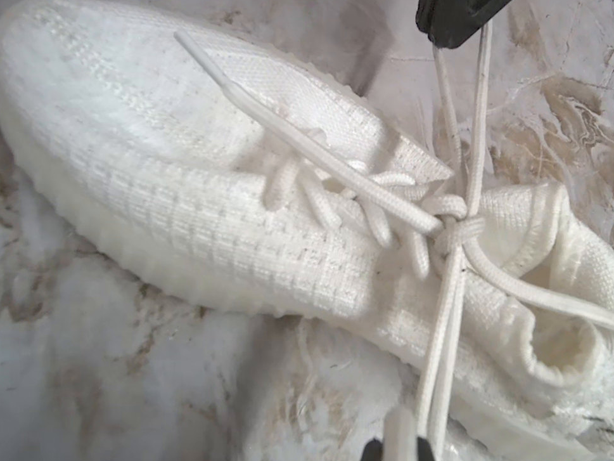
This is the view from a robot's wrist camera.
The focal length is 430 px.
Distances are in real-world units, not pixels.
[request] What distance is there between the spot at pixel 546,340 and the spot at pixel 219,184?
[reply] Around 9.7 cm, point to point.
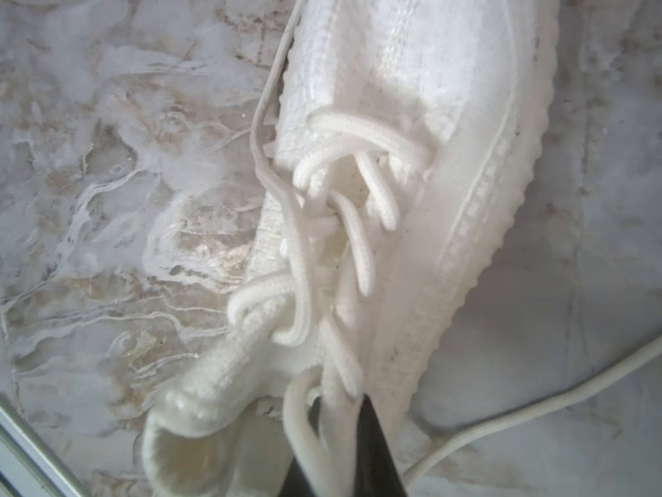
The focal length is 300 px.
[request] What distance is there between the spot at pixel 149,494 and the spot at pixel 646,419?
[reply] Around 28.0 cm, point to point.
